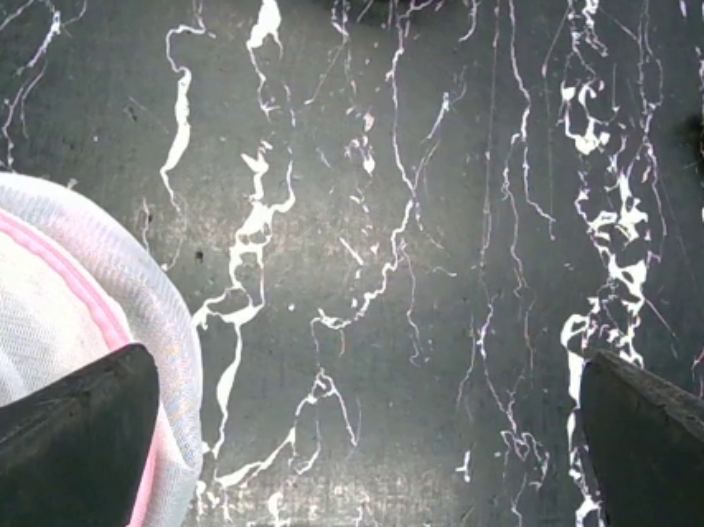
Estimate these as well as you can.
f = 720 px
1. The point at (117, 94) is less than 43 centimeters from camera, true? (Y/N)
Y
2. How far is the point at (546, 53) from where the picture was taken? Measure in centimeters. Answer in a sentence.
From the viewpoint of this photo, the point at (546, 53) is 40.0 centimeters away.
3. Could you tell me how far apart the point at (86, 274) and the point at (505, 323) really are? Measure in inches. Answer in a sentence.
The straight-line distance between the point at (86, 274) and the point at (505, 323) is 8.8 inches.
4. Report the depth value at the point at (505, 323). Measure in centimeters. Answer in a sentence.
From where the picture was taken, the point at (505, 323) is about 38.1 centimeters away.
